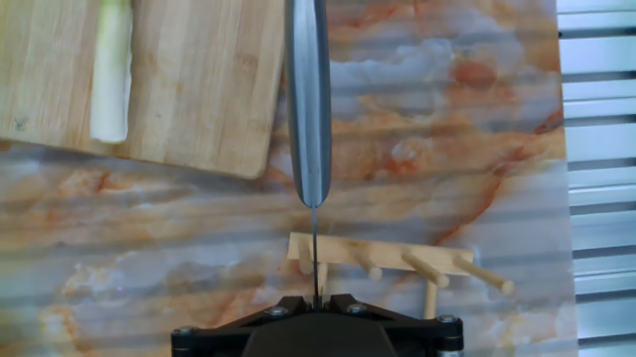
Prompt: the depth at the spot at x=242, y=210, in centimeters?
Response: Around 38.5 cm.

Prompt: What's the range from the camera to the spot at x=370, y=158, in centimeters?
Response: The spot at x=370, y=158 sits about 39.3 cm away.

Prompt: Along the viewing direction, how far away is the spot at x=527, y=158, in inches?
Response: About 15.8 in from the camera.

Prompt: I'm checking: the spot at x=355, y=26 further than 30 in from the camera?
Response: No.

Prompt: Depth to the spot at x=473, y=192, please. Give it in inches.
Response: 15.7 in, roughly.

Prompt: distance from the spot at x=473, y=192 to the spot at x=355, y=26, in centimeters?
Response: Somewhere around 18.0 cm.

